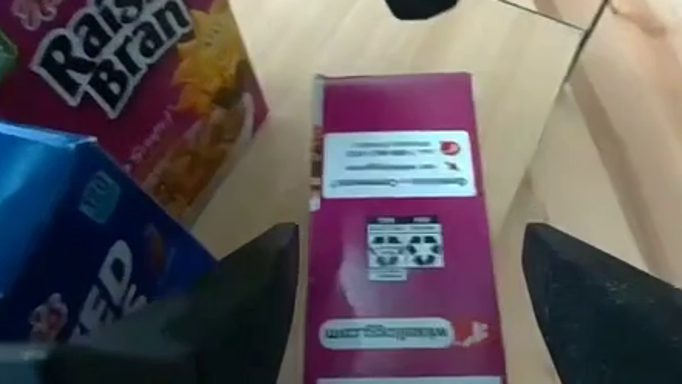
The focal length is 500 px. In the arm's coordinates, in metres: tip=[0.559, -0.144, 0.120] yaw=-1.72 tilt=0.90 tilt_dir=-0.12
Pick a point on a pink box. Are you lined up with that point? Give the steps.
Pink box: at (402, 219)
Spot straight below the gripper: (418, 260)
Offset right in the picture ≈ -0.002 m
Offset up in the picture ≈ 0.010 m
Picture right, in the arm's axes = (cos(yaw), sin(yaw)) = (cos(-1.72), sin(-1.72)) = (-0.149, -0.989)
Picture up, in the arm's axes = (-sin(yaw), cos(yaw)) = (0.989, -0.149)
Move = offset right × picture right + offset up × picture up = -0.002 × (-0.149, -0.989) + 0.010 × (0.989, -0.149) = (0.010, 0.000) m
Target = tip + move = (0.559, -0.144) + (0.010, 0.000) = (0.569, -0.144) m
Length of the move = √(0.010² + 0.000²) = 0.010 m
Lined up (within 0.02 m)? 0.010 < 0.02, so yes
